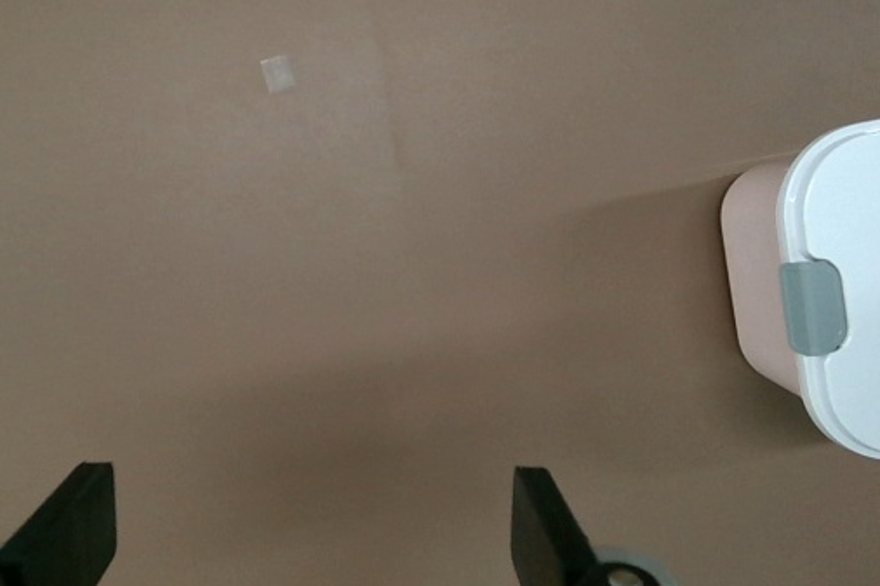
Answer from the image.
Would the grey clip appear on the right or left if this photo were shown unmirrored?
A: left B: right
B: right

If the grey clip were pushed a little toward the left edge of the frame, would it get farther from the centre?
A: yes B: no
B: no

